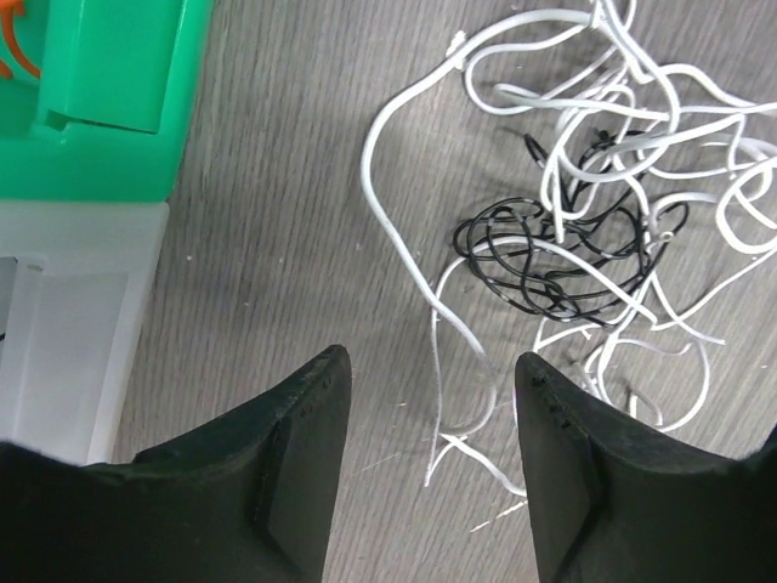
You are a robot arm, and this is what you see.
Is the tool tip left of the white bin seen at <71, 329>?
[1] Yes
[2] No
[2] No
